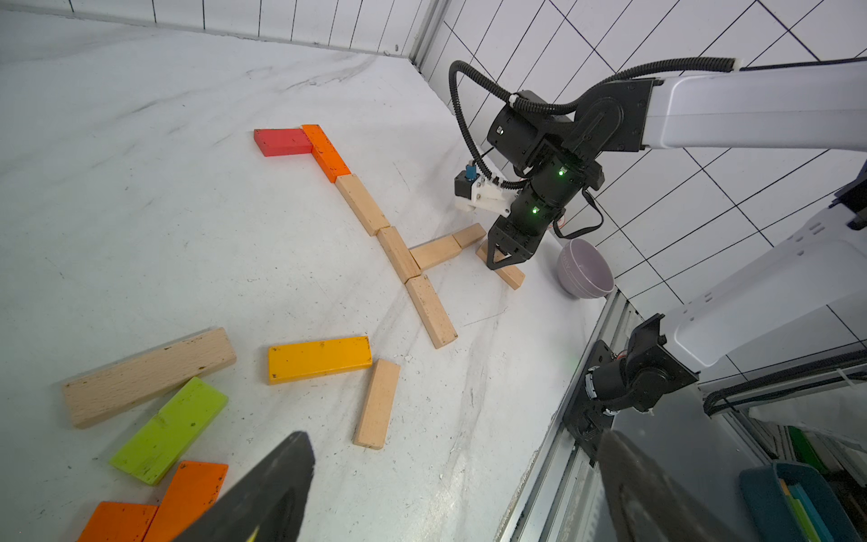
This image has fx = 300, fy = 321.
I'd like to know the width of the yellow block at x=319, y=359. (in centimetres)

3.0 cm

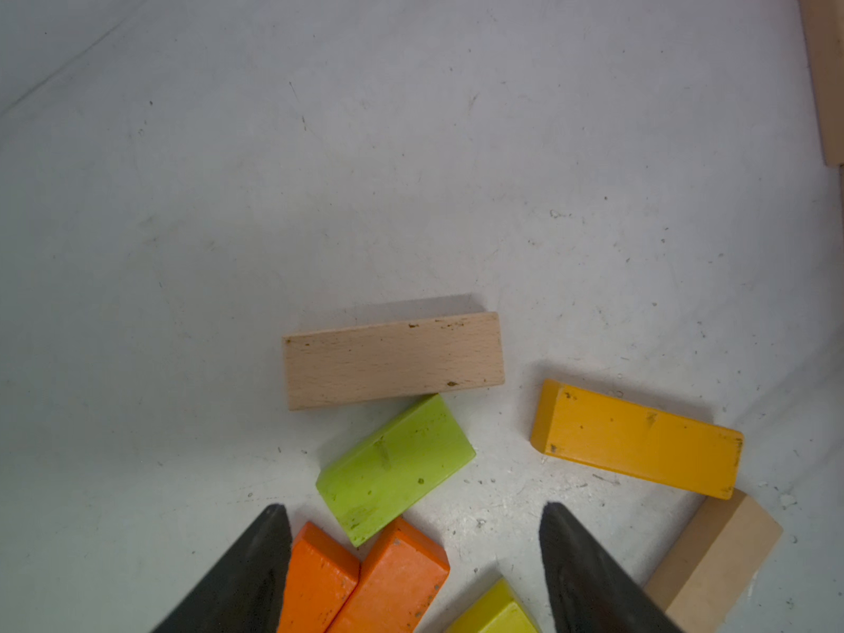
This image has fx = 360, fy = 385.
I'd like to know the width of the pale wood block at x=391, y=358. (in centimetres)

2.8 cm

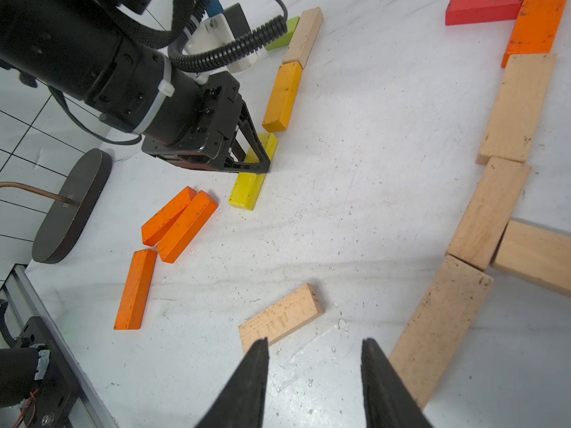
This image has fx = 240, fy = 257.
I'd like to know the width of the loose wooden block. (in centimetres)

2.6 cm

